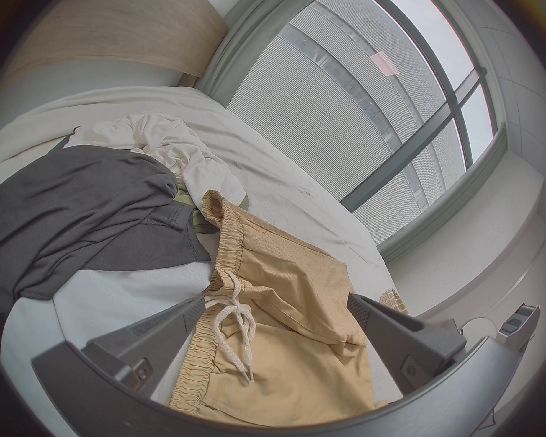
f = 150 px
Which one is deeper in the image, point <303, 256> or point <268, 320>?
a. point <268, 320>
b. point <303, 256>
b
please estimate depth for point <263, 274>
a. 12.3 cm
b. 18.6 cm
b
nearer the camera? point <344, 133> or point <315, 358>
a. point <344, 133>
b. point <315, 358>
b
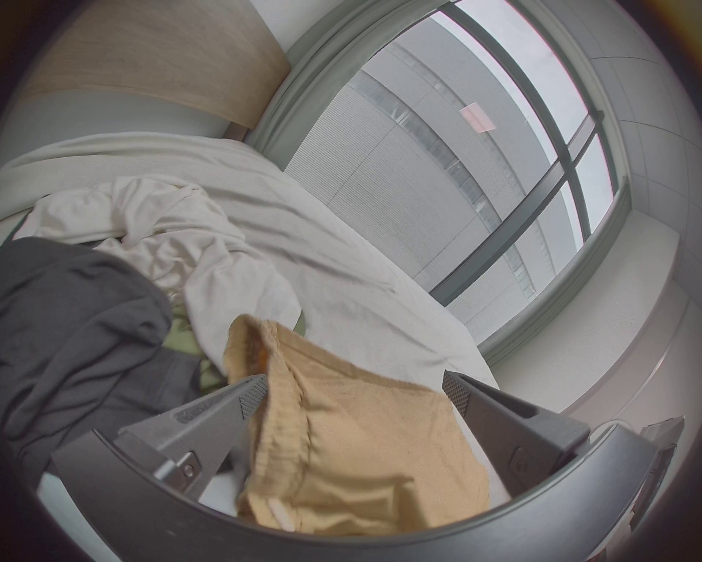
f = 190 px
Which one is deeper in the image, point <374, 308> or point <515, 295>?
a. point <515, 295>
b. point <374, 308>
a
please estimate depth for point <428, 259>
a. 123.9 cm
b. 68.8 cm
a
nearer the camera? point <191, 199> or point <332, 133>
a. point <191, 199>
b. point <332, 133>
a
